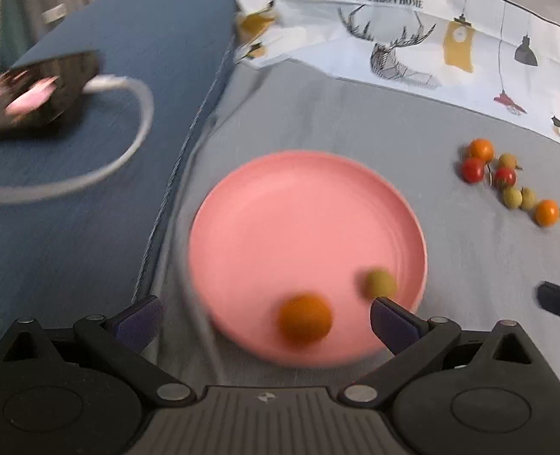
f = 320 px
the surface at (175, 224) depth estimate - 10.2 inches
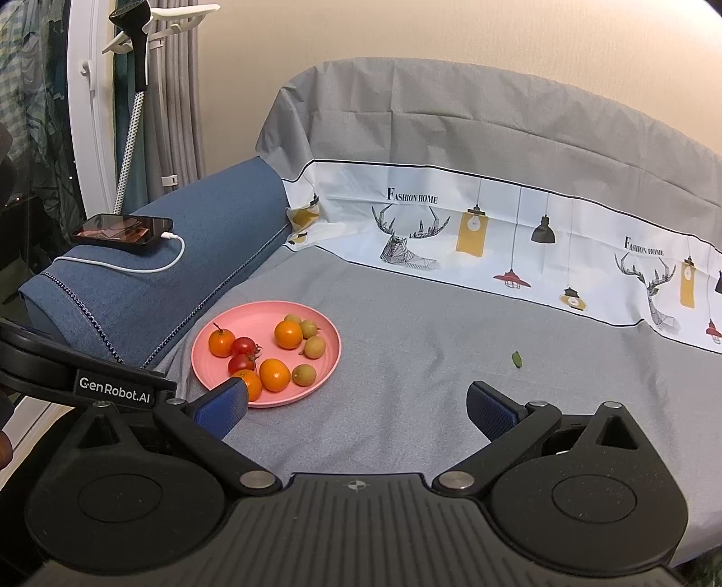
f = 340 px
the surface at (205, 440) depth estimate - 2.7 inches
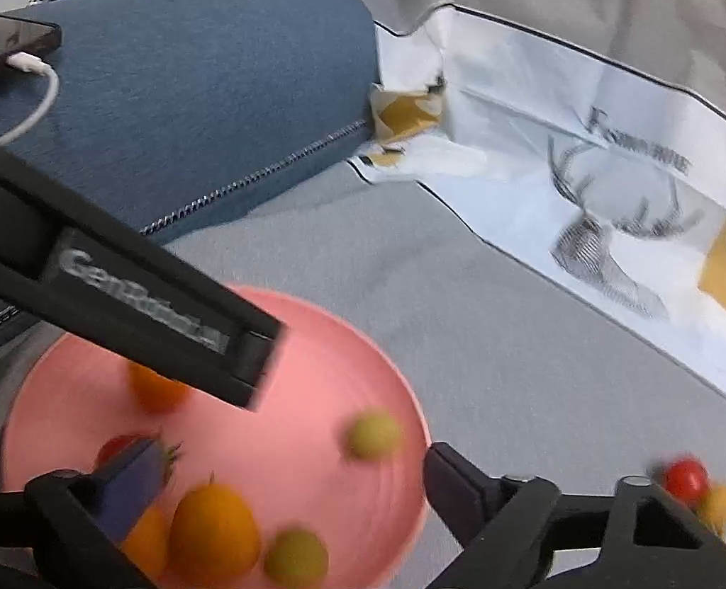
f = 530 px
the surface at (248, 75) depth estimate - 13.7 inches
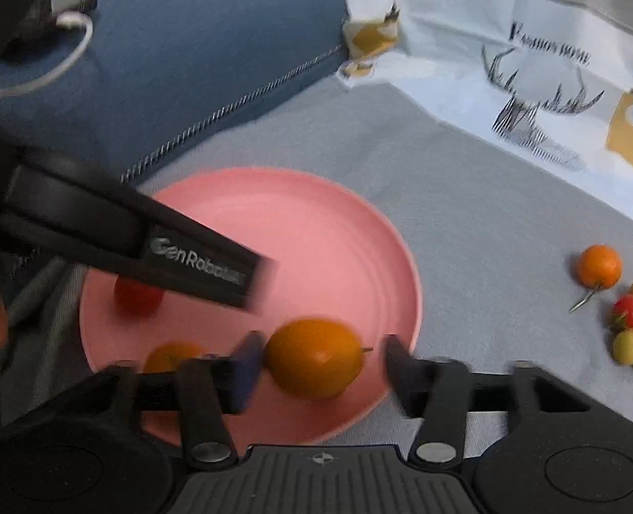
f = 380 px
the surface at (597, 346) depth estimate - 8.5 inches
